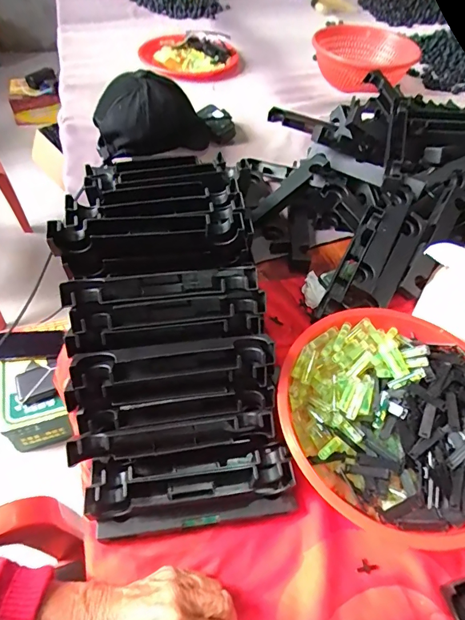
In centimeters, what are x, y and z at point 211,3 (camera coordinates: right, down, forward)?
(-7.4, -105.5, 140.3)

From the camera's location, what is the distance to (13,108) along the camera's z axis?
202.3cm

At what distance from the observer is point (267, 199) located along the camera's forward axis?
65.8 cm

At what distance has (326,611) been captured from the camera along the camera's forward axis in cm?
36.7

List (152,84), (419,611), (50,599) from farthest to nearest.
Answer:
(152,84), (419,611), (50,599)

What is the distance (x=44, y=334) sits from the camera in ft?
3.459

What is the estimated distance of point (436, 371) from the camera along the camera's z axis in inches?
17.62

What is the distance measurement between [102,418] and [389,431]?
0.991 feet

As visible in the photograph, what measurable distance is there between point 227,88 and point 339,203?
59.2 cm

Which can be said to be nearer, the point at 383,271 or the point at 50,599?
the point at 50,599

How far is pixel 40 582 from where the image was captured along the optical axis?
0.350 m

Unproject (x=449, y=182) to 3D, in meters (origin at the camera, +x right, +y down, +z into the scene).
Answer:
(0.346, -0.204, 0.652)

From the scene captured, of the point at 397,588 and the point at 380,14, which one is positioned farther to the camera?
the point at 380,14

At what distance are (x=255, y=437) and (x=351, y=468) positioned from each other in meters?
0.103

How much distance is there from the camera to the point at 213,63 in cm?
109.8

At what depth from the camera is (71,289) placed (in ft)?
1.326

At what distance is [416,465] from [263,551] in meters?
0.176

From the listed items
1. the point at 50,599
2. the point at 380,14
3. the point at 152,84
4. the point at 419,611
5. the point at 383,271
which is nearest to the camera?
the point at 50,599

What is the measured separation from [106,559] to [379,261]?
0.487 meters

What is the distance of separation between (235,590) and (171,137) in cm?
71.6

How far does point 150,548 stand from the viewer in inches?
15.71

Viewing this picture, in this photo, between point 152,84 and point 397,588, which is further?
point 152,84

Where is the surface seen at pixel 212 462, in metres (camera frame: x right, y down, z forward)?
(-0.020, 0.156, 0.418)
